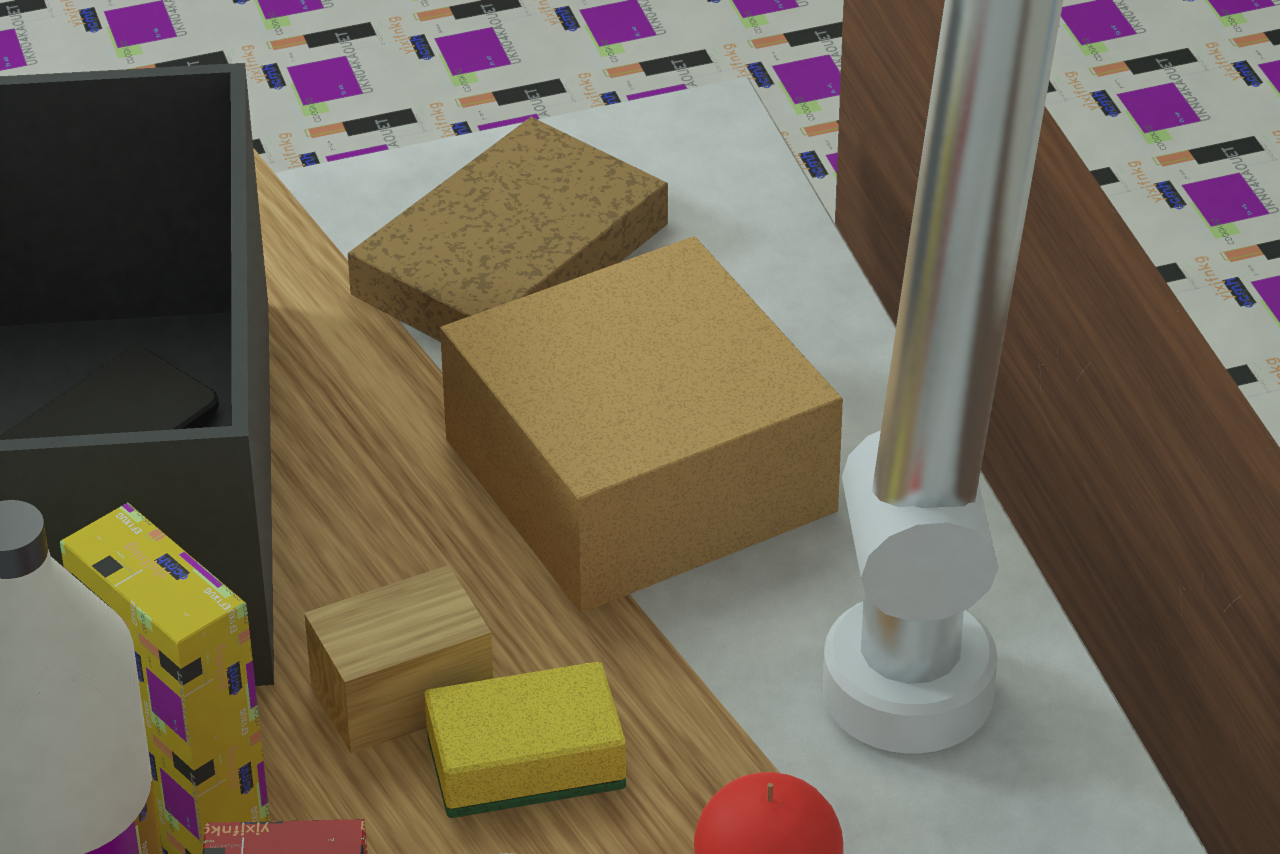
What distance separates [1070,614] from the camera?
6.788ft

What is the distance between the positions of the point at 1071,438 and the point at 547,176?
34.2 cm

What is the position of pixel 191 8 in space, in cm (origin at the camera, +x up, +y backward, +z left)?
(42.8, -371.6, 45.9)

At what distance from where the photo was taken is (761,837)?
5.523ft

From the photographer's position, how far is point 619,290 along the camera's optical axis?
1.945 m

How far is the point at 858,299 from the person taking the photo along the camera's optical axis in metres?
2.066

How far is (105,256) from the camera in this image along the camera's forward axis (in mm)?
2021

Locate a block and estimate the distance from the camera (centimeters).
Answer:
(394,654), 178.6 centimeters

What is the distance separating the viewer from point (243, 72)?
194.4cm

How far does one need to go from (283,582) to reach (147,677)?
235mm

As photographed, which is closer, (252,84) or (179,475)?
(179,475)

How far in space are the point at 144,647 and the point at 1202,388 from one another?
54.5cm

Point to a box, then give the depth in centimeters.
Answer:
[641,421], 186.7 centimeters

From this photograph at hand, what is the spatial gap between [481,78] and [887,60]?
149.3 cm

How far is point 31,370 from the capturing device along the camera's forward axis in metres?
2.019

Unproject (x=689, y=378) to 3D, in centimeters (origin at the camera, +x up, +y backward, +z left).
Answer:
(2.5, -189.1, -2.6)

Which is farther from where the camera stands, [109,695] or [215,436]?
[215,436]

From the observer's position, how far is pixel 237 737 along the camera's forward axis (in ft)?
5.539

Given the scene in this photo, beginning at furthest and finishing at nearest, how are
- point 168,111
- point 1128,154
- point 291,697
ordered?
point 1128,154 → point 168,111 → point 291,697
